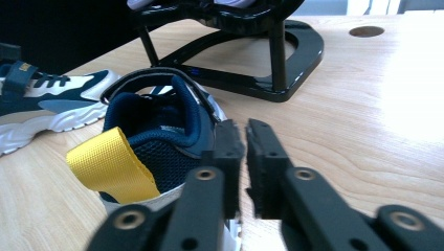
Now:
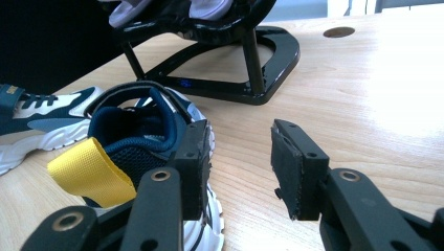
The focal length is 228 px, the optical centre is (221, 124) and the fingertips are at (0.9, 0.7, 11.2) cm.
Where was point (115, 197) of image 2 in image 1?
[135, 193]
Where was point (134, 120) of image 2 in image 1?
[150, 109]
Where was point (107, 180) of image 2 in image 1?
[130, 175]
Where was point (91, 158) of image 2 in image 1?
[115, 151]
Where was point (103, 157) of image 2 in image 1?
[128, 150]
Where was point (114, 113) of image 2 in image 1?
[132, 100]
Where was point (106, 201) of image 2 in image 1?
[124, 197]
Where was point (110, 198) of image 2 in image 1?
[130, 194]
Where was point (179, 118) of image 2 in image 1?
[203, 111]
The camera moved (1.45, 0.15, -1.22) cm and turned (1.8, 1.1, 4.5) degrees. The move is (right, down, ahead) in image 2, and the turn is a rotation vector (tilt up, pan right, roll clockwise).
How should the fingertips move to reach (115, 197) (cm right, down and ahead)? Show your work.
Match in image 1: (135, 193)
Lens distortion: small
Corrected for the turn = (135, 193) rotated by (-1.8, -1.1, -4.5) degrees = (135, 208)
Disparity in x = 135 − 115 = 20 px
Pixels from centre = 135 − 221 = -86 px
Depth = (focal length × move right − pixels from centre × move ahead) / disparity = (228 × 1.45 − (-86) × (-1.22)) / 20 = (330.6 − 104.92) / 20 = 225.68 / 20 = 11.3 cm
Right of the camera = (x − centre x) × depth / focal length = (115 − 221) × 11.3 / 228 = -5.3 cm
Down from the camera = (y − centre y) × depth / focal length = (197 − 124) × 11.3 / 228 = 3.6 cm
From the fingertips = (right, down, depth) − fingertips = (-5.3, 3.6, 11.3) − (0.9, 0.7, 11.2) = (-6.2, 2.9, 0.1) cm
Is that point where the fingertips would close? no
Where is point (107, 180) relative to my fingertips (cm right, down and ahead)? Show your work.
Match in image 1: (130, 175)
Lens distortion: small
Corrected for the turn = (130, 175) rotated by (-1.8, -1.1, -4.5) degrees = (129, 190)
Disparity in x = 129 − 107 = 22 px
Pixels from centre = 129 − 221 = -92 px
Depth = (focal length × move right − pixels from centre × move ahead) / disparity = (228 × 1.45 − (-92) × (-1.22)) / 22 = (330.6 − 112.24) / 22 = 218.36 / 22 = 9.9 cm
Right of the camera = (x − centre x) × depth / focal length = (107 − 221) × 9.9 / 228 = -5.0 cm
Down from the camera = (y − centre y) × depth / focal length = (180 − 124) × 9.9 / 228 = 2.4 cm
From the fingertips = (right, down, depth) − fingertips = (-5.0, 2.4, 9.9) − (0.9, 0.7, 11.2) = (-5.9, 1.7, -1.3) cm
Is that point where the fingertips would close? no
